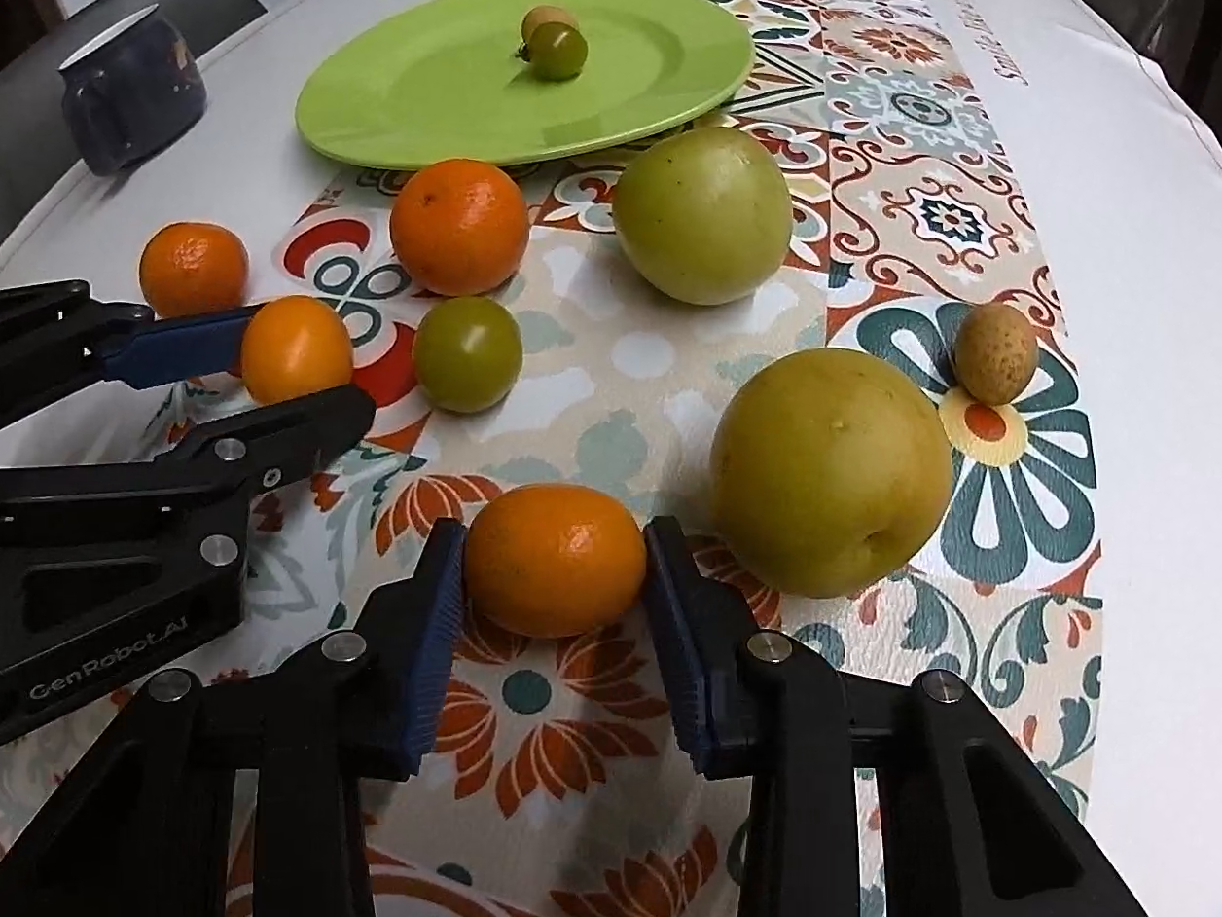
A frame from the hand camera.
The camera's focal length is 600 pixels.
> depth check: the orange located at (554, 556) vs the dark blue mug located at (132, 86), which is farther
the dark blue mug
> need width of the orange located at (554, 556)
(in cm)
3.4 cm
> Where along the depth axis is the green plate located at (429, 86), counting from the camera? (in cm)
27.1 cm
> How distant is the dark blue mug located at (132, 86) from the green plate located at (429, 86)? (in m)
0.192 m
